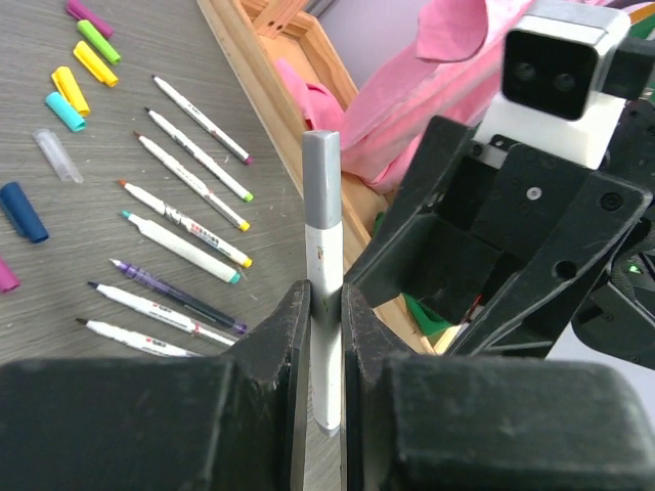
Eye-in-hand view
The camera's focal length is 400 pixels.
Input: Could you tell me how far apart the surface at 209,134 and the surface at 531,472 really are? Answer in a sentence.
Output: From the surface at 209,134 to the surface at 531,472 it is 45.7 cm.
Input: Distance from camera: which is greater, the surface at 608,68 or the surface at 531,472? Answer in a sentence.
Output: Looking at the surface at 608,68 and the surface at 531,472, the one further back is the surface at 608,68.
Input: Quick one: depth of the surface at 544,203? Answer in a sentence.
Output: The surface at 544,203 lies at roughly 18.3 cm from the camera.
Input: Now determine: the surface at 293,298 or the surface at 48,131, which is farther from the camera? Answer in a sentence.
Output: Between the surface at 48,131 and the surface at 293,298, the one that lies farther from the camera is the surface at 48,131.
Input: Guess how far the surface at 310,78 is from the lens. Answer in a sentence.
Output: The surface at 310,78 has a depth from the camera of 69.0 cm.
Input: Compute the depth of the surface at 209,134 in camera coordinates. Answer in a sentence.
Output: The depth of the surface at 209,134 is 43.9 cm.
